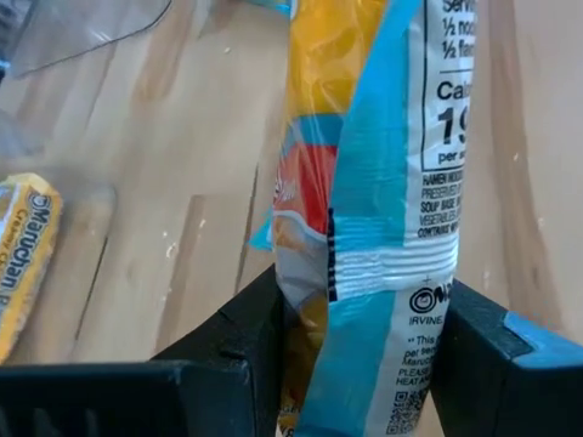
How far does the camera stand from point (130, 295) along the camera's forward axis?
0.765 ft

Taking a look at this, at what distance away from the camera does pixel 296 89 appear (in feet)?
0.225

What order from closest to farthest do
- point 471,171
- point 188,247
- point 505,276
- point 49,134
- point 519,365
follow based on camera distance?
point 519,365 < point 505,276 < point 471,171 < point 188,247 < point 49,134

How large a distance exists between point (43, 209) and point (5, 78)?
0.909ft

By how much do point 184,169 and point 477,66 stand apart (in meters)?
0.176

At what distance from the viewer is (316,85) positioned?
0.065 m

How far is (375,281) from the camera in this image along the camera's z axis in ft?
0.224

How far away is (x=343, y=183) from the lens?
6.6 centimetres

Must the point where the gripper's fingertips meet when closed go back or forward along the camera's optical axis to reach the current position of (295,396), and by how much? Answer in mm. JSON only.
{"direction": "back", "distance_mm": 29}

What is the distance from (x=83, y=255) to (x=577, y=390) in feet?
0.920

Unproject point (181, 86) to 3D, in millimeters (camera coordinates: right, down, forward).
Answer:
(-78, -94, 288)

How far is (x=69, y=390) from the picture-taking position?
3.5cm

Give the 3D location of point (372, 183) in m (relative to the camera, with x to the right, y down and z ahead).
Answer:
(0.013, -0.006, 0.065)

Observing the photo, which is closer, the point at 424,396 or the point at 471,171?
the point at 424,396

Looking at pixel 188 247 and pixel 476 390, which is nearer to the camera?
pixel 476 390

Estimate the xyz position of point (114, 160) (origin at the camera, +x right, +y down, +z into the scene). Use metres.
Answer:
(-0.126, -0.041, 0.293)

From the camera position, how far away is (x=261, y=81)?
0.250 metres

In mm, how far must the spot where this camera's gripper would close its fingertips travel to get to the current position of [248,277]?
100

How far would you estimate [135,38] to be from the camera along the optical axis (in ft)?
1.151

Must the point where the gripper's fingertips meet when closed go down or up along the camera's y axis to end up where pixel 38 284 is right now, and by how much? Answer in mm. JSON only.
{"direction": "down", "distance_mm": 25}

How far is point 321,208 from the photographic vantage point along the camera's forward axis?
0.069 metres

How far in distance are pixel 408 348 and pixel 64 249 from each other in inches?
10.70

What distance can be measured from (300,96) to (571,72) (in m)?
0.154

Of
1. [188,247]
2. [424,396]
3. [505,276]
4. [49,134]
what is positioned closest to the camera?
[424,396]

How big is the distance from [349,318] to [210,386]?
33 millimetres

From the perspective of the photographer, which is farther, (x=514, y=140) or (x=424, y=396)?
(x=514, y=140)

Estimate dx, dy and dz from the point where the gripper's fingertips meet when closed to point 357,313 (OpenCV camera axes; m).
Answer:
(-0.007, -0.001, -0.038)
